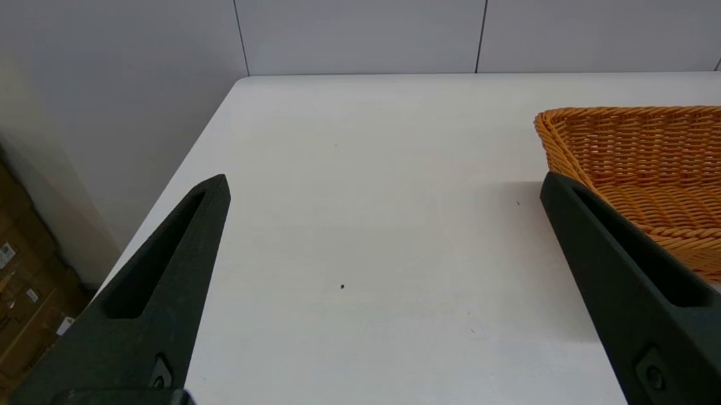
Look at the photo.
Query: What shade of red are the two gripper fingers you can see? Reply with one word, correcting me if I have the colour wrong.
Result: Black
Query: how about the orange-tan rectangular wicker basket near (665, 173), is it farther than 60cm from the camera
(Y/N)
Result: N
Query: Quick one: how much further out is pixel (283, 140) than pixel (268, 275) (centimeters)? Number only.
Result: 18.2
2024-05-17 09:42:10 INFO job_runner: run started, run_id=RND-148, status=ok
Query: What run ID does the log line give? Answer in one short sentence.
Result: The run ID is RND-148.
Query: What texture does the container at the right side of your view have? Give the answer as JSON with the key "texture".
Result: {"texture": "woven wicker"}
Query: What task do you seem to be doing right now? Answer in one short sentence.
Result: The gripper is open above a mostly bare white table near a basket, but no clear task can be seen yet.
